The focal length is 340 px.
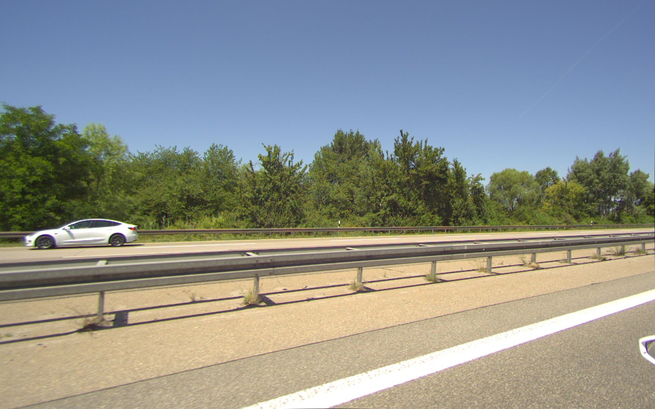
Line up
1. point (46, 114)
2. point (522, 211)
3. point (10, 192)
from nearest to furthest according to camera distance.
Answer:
1. point (10, 192)
2. point (46, 114)
3. point (522, 211)

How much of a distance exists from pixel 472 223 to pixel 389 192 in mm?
13364

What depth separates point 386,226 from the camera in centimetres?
3157

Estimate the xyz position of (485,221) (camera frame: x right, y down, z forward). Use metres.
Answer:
(20.41, 1.79, 44.07)

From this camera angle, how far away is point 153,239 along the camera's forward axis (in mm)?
18207

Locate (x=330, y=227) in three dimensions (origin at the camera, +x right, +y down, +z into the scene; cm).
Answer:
(6, 165, 2842)

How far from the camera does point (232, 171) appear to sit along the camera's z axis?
53.0 meters

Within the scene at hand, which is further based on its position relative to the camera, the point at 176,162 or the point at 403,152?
the point at 176,162

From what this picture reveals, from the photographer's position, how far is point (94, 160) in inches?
966

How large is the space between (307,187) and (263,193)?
30.2m

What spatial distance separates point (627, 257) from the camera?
11266 millimetres

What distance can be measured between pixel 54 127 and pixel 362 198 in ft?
91.7

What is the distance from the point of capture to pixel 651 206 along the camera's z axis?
257 ft

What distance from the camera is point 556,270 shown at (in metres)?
8.49

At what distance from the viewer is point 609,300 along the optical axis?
568cm

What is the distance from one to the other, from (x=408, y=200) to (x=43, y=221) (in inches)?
1209

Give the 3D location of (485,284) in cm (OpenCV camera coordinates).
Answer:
(307, 146, 663)

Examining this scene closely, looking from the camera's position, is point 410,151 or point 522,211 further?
point 522,211

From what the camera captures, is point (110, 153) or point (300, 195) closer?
point (110, 153)

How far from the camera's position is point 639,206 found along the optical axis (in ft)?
246

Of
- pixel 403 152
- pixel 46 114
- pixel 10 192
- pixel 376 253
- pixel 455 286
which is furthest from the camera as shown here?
pixel 403 152

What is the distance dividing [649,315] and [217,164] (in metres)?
53.1

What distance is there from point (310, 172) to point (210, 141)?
16.9 meters
